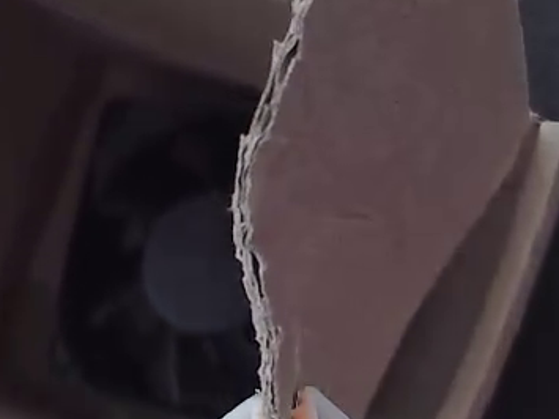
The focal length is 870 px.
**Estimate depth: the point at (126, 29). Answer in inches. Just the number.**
10.6

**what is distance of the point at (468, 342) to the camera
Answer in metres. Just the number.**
0.178

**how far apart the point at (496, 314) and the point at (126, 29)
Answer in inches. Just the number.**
6.1

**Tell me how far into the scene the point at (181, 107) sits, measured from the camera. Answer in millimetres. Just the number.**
291

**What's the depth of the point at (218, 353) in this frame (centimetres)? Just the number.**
27.4

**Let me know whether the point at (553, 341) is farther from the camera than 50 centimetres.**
no

